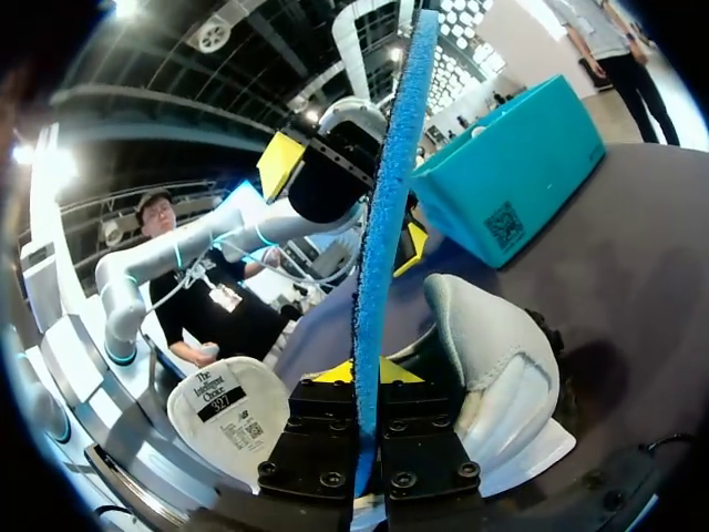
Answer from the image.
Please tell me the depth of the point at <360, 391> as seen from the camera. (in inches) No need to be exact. 3in
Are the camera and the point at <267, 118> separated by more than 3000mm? yes
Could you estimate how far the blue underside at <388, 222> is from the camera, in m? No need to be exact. 0.06m
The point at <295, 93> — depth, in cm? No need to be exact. 484cm
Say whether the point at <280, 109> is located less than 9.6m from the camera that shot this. yes
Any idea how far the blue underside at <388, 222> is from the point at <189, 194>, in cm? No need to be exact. 733cm
